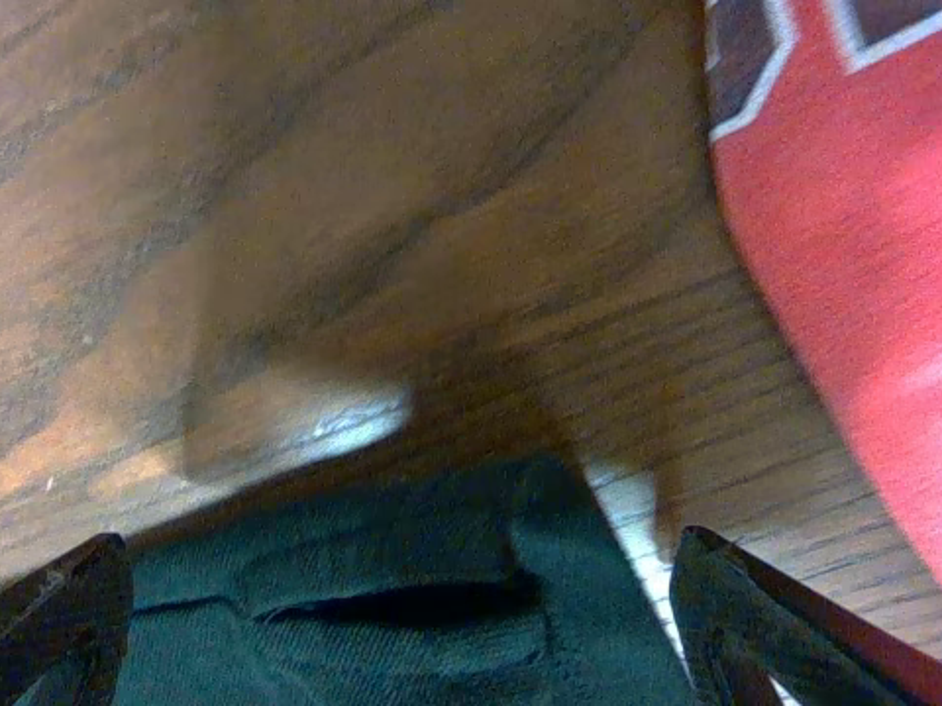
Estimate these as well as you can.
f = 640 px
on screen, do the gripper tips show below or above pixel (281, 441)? below
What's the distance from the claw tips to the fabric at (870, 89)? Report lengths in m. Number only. 0.087
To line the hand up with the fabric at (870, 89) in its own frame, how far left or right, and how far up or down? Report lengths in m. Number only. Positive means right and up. [0.054, 0.068]
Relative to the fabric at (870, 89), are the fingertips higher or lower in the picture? lower
